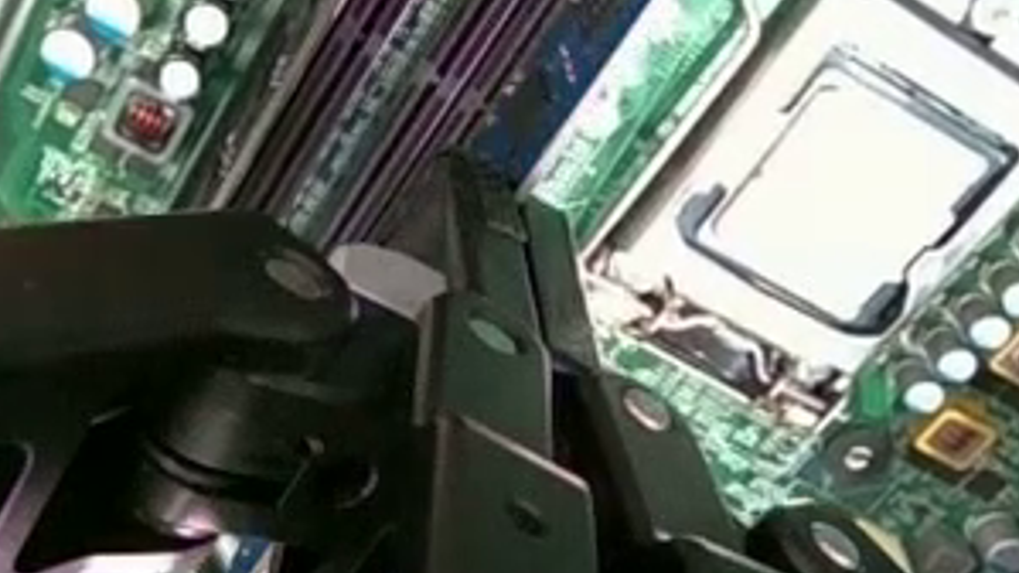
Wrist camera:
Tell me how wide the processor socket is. I'd put it at 2.3 inches.
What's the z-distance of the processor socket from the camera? The depth is 7.8 inches.
